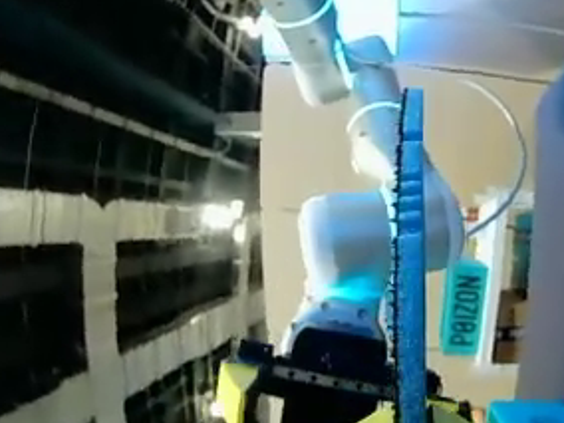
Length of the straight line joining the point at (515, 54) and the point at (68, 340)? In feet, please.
~17.5 ft

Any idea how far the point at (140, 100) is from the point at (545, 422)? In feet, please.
~18.4 ft

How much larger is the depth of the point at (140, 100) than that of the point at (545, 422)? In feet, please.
~15.7 ft

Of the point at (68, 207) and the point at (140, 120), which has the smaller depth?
the point at (68, 207)

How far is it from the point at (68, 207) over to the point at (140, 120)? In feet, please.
~4.8 ft

